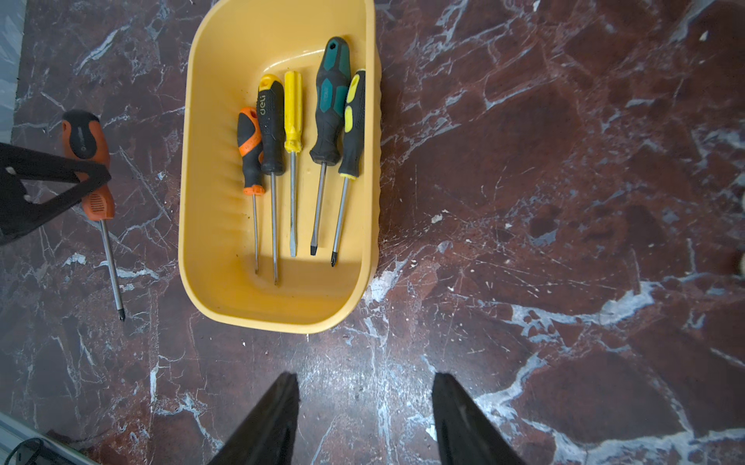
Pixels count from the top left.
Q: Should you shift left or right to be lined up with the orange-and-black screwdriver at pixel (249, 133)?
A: Left
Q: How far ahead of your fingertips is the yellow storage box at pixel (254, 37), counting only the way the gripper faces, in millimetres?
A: ~228 millimetres
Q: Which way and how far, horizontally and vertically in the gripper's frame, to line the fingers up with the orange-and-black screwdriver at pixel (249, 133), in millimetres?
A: 112 millimetres left, then 56 millimetres up
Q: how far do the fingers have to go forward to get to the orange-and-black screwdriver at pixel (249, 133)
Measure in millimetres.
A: ~200 millimetres
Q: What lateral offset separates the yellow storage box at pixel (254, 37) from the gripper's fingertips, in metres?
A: 0.104 metres left
